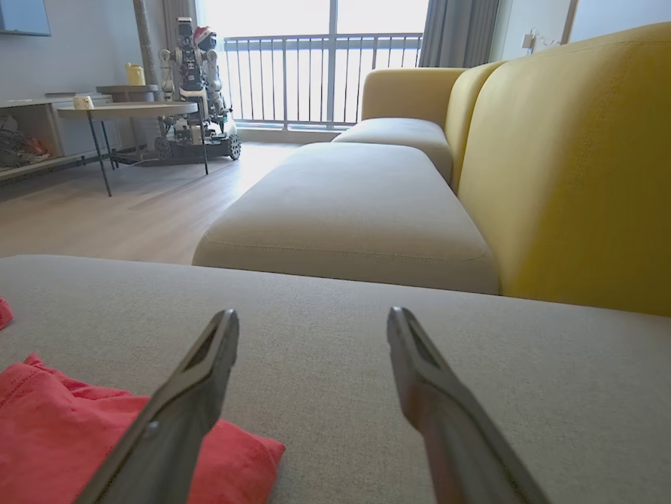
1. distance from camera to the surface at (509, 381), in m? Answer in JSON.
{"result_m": 0.302}
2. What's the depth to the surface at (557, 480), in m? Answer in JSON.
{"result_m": 0.228}
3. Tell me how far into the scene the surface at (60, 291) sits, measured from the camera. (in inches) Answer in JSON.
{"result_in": 15.9}
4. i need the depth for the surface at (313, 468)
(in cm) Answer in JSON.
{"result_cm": 22.6}
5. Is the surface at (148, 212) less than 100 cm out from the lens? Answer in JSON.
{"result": false}
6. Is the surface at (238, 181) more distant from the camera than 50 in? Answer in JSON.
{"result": true}
